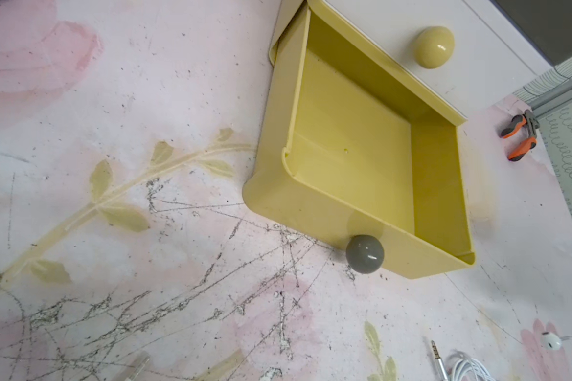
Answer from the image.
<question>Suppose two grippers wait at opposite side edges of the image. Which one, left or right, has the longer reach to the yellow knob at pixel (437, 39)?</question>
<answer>Left</answer>
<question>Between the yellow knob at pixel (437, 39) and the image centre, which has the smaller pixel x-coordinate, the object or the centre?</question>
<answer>The centre</answer>
